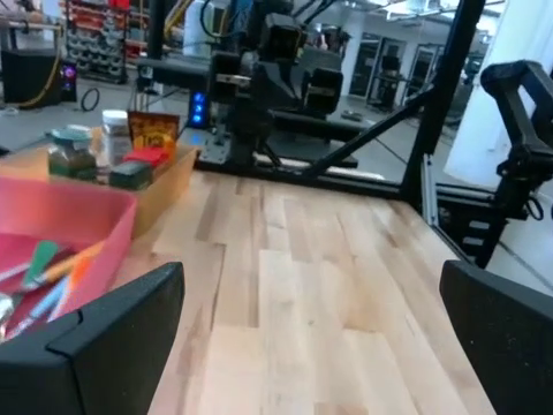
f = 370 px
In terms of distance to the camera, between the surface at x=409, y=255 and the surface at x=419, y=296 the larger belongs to the surface at x=409, y=255.
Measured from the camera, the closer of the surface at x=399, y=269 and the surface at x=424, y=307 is the surface at x=424, y=307.
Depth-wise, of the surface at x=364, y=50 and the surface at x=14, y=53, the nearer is the surface at x=14, y=53.
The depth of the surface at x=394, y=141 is 211.7 in.
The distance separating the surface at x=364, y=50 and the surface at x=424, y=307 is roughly 184.2 in.
